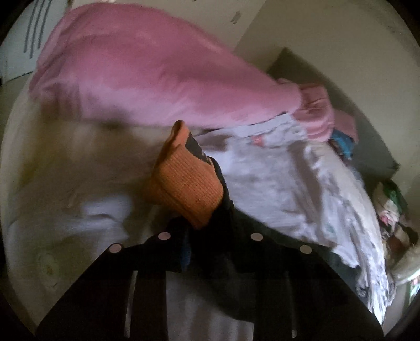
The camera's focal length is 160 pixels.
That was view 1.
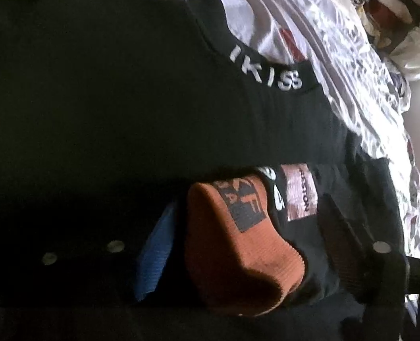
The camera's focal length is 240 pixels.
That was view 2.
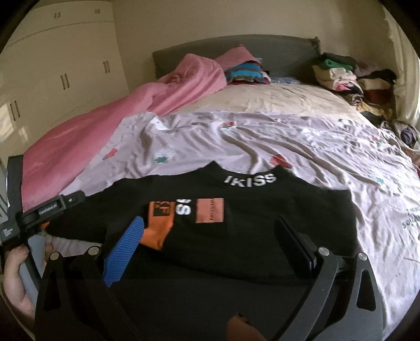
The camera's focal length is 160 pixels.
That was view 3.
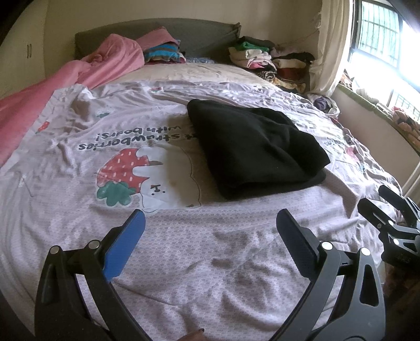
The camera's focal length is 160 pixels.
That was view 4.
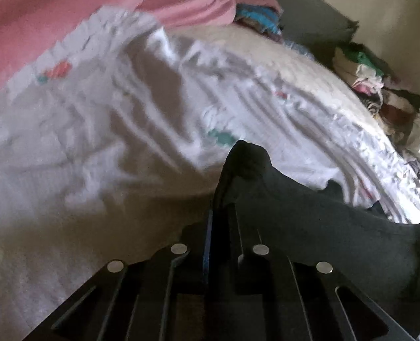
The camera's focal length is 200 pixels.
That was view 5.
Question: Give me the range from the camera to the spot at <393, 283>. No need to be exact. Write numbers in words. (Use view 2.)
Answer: fifty-one millimetres

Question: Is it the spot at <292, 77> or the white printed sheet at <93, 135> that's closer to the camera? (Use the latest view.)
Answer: the white printed sheet at <93, 135>

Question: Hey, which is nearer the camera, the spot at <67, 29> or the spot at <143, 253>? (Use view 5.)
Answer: the spot at <143, 253>

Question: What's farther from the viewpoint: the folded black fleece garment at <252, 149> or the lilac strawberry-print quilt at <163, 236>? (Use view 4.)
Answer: the folded black fleece garment

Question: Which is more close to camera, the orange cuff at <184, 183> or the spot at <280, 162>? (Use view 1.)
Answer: the orange cuff at <184, 183>

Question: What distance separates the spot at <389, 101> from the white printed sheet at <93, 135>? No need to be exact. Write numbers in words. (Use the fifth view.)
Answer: one thousand nine hundred fifty-five millimetres

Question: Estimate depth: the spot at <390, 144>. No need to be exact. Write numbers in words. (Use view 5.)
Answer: six hundred ninety-two millimetres

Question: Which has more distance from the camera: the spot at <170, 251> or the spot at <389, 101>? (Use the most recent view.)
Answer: the spot at <389, 101>

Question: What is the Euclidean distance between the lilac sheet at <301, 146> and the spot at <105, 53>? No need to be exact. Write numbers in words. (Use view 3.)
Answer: two thousand eight hundred seventy millimetres

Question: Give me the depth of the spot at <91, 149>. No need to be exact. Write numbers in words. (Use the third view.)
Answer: four hundred ninety-three millimetres

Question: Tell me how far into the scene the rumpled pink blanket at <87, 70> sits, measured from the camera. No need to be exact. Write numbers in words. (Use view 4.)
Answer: six hundred thirty-five millimetres

